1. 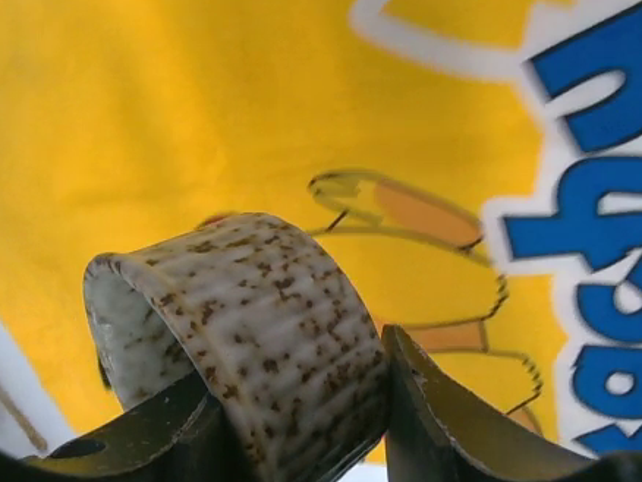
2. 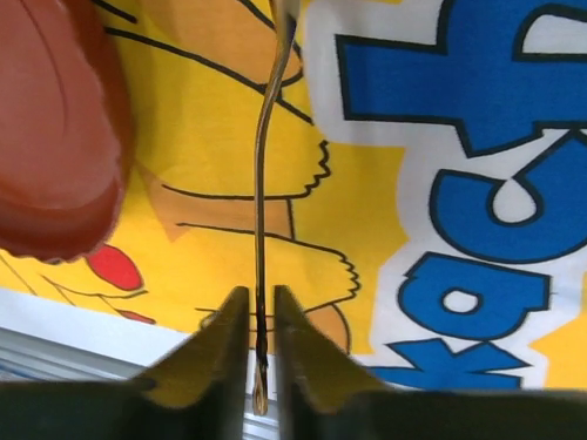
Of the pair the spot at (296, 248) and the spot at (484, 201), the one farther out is the spot at (296, 248).
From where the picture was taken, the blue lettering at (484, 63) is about 0.10 m away.
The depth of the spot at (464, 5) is 0.09 m.
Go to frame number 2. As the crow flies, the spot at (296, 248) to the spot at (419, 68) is 0.08 m.
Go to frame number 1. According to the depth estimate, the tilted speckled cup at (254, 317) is 0.11 m from the camera.
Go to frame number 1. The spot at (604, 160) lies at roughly 0.21 m from the camera.
